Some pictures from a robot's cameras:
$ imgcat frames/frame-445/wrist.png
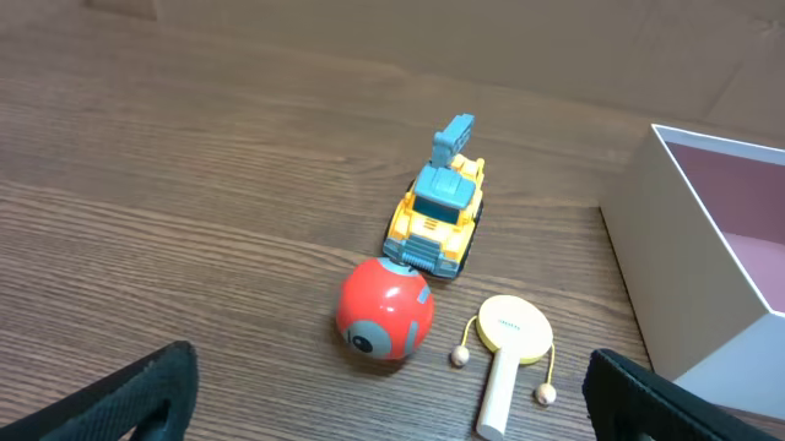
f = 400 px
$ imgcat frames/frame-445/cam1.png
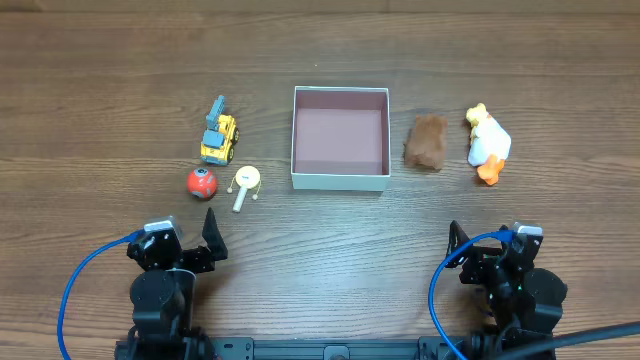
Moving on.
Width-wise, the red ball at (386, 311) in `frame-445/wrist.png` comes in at 5 cm.
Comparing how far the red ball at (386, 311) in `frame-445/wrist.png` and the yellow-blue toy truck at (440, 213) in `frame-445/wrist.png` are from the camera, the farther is the yellow-blue toy truck.
